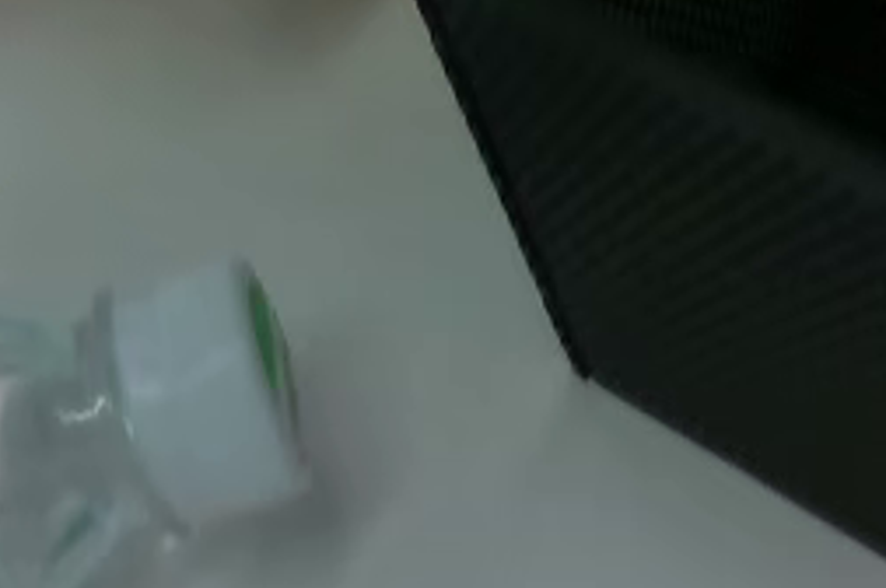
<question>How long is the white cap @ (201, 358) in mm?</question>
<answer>32</answer>
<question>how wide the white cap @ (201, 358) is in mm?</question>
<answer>21</answer>
